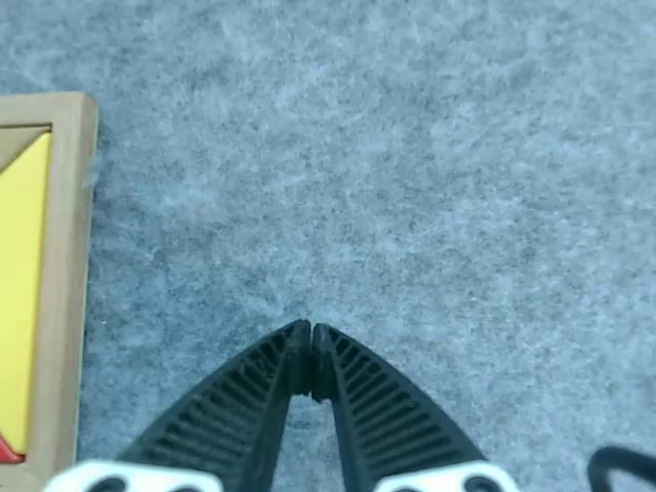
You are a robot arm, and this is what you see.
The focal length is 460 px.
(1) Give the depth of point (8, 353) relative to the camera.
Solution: 13.4 centimetres
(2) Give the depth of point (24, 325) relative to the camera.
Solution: 13.5 centimetres
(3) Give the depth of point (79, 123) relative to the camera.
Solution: 14.5 centimetres
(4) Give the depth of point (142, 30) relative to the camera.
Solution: 15.8 centimetres
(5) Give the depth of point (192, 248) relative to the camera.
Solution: 14.4 centimetres
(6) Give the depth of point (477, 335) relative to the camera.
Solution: 13.4 centimetres
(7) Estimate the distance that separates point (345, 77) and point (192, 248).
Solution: 7.3 centimetres
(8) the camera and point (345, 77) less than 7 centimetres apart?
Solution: Nope
